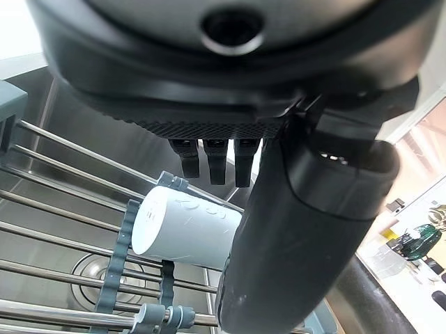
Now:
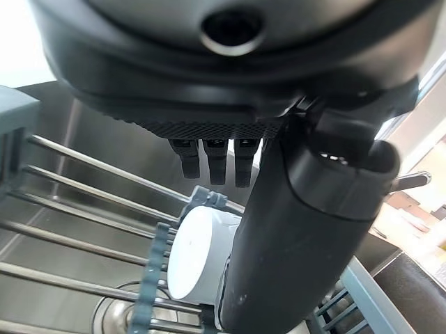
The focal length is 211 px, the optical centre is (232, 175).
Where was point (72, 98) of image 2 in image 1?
[51, 84]
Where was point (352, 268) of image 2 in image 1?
hidden
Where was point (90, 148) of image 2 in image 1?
[66, 130]
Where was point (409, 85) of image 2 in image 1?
on the gripper
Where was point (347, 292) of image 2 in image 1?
hidden
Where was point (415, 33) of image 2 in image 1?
on the gripper
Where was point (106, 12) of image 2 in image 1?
on the gripper
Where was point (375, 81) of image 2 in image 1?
on the gripper
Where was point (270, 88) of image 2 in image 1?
on the gripper
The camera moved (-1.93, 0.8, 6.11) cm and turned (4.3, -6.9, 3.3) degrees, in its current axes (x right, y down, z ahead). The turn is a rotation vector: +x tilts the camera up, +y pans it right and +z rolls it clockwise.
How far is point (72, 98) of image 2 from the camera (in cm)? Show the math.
In image 1: (51, 84)
Lens distortion: small
With the camera's turn undone = (51, 84) rotated by (-4.3, 6.9, -3.3) degrees = (91, 118)
Disparity in y = 118 − 98 = 20 px
Pixels from centre = 118 − 175 = -57 px
Depth = (focal length × move down − pixels from centre × move ahead) / disparity = (211 × 0.8 − (-57) × 6.11) / 20 = (168.8 − (-348.27)) / 20 = 517.07 / 20 = 25.9 cm
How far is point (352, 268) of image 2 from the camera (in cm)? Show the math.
In image 1: hidden, so can't triangulate
Depth ≈ 21.8 cm
